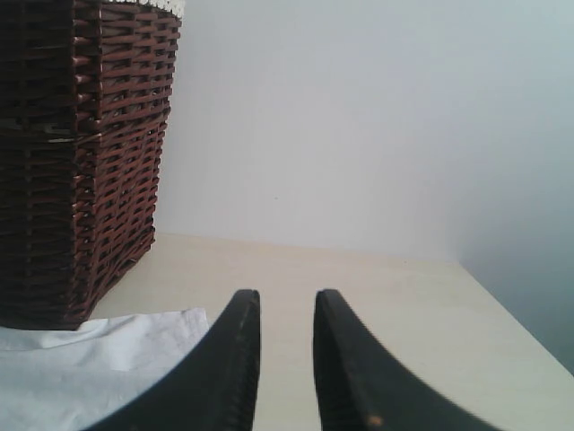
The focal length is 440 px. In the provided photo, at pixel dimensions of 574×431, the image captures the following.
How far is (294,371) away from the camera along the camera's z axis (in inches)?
16.66

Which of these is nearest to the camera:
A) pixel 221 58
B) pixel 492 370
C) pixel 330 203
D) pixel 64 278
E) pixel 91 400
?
pixel 91 400

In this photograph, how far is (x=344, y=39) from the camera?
0.563 m

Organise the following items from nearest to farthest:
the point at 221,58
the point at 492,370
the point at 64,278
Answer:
the point at 64,278 < the point at 492,370 < the point at 221,58

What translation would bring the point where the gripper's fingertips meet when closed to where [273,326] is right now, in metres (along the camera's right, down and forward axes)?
(-0.012, 0.109, 0.363)

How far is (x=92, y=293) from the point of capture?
43.9cm

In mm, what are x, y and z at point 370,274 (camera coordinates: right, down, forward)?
(122, 110, 635)

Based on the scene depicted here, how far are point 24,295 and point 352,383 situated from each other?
0.420m

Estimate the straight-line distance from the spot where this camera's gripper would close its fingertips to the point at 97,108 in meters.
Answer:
0.298

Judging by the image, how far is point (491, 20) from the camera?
565 millimetres

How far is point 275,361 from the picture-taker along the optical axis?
43.1cm

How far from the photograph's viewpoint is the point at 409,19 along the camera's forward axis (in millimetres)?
558

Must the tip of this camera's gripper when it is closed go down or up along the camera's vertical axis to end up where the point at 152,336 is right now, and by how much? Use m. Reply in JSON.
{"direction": "down", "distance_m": 0.102}

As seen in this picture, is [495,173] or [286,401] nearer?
[286,401]

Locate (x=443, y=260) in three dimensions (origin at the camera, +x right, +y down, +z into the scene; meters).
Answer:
(0.251, 0.101, 0.708)

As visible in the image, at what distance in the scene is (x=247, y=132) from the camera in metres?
0.604

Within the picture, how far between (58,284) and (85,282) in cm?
2.2

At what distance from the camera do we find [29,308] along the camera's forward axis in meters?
0.411

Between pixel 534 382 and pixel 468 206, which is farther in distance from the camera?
pixel 468 206

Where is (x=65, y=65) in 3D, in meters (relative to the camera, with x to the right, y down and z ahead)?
(-0.163, -0.098, 0.331)

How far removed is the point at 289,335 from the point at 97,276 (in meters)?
0.206

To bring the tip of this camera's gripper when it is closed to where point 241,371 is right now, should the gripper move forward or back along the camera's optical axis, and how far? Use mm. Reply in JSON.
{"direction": "back", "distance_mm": 39}

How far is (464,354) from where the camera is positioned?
1.618 feet

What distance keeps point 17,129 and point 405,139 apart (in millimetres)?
467

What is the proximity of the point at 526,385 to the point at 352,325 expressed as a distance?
1.519 feet

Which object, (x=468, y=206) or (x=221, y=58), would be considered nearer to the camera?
(x=221, y=58)

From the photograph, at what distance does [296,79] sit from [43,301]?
15.09 inches
